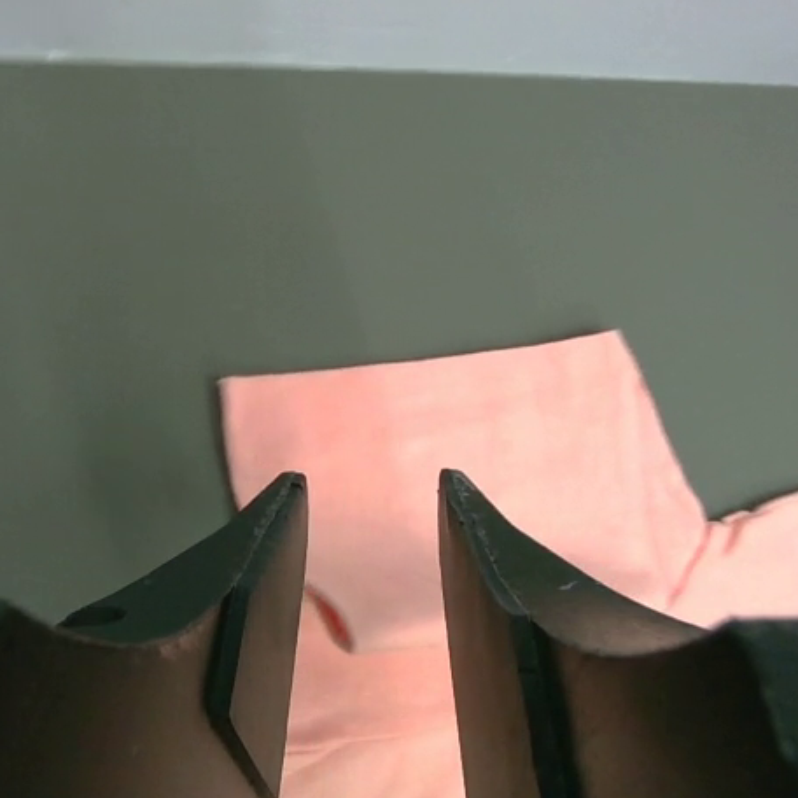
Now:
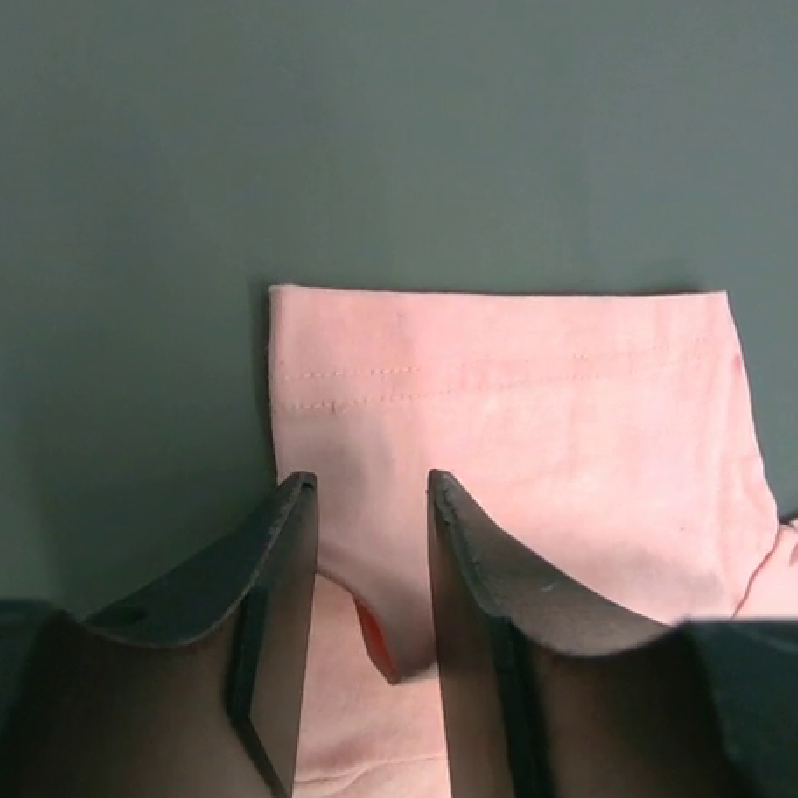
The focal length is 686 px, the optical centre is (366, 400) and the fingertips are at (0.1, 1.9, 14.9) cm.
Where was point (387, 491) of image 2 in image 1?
[332, 522]
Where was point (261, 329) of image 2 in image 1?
[215, 414]
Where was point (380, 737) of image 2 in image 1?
[348, 716]
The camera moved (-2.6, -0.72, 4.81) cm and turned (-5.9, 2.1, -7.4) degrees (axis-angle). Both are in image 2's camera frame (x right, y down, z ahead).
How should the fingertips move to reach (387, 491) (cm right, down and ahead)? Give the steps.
In image 1: (332, 522)
Lens distortion: small
With the camera's turn undone = (332, 522) rotated by (5.9, -2.1, 7.4) degrees = (297, 444)
Disparity in x = 297 - 387 = -90 px
Pixels from centre = 297 - 366 = -69 px
Depth = (focal length · move right - pixels from centre · move ahead) / disparity = (686 · (-2.6) - (-69) · 4.81) / (-90) = (-1783.6 - (-331.89)) / (-90) = -1451.71 / (-90) = 16.1 cm
Right of the camera = (x - centre x) · depth / focal length = (387 - 366) · 16.1 / 686 = 0.5 cm
Down from the camera = (y - centre y) · depth / focal length = (491 - 400) · 16.1 / 686 = 2.1 cm
From the fingertips = (right, down, depth) - fingertips = (0.5, 2.1, 16.1) - (0.1, 1.9, 14.9) = (0.4, 0.2, 1.2) cm
Between the fingers? maybe
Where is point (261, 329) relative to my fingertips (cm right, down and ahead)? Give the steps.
In image 1: (215, 414)
Lens distortion: small
With the camera's turn undone = (215, 414) rotated by (5.9, -2.1, 7.4) degrees = (192, 322)
Disparity in x = 192 - 261 = -69 px
Pixels from centre = 192 - 366 = -174 px
Depth = (focal length · move right - pixels from centre · move ahead) / disparity = (686 · (-2.6) - (-174) · 4.81) / (-69) = (-1783.6 - (-836.94)) / (-69) = -946.66 / (-69) = 13.7 cm
Right of the camera = (x - centre x) · depth / focal length = (261 - 366) · 13.7 / 686 = -2.1 cm
Down from the camera = (y - centre y) · depth / focal length = (329 - 400) · 13.7 / 686 = -1.4 cm
From the fingertips = (right, down, depth) - fingertips = (-2.1, -1.4, 13.7) - (0.1, 1.9, 14.9) = (-2.2, -3.3, -1.2) cm
Between the fingers? no
